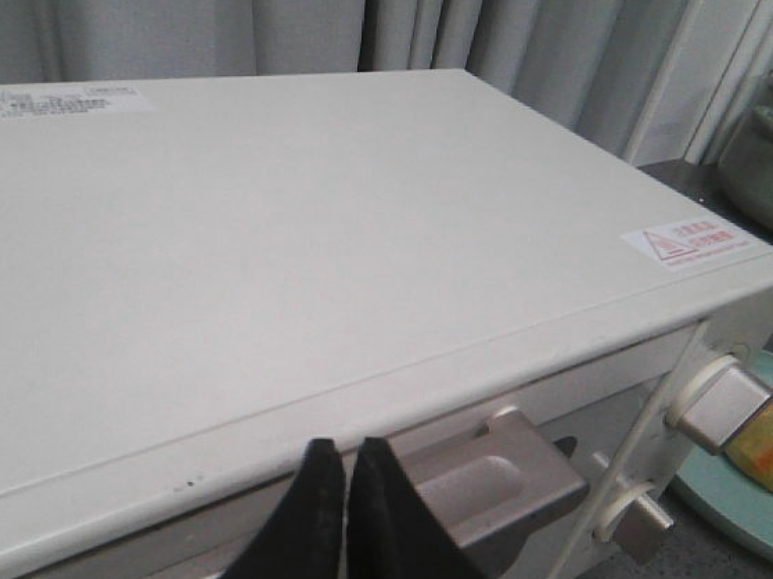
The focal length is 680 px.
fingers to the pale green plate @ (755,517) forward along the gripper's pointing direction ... 23.0 cm.
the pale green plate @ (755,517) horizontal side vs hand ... Right.
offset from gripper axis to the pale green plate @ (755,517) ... Right: 23.9 cm, down: 19.0 cm.
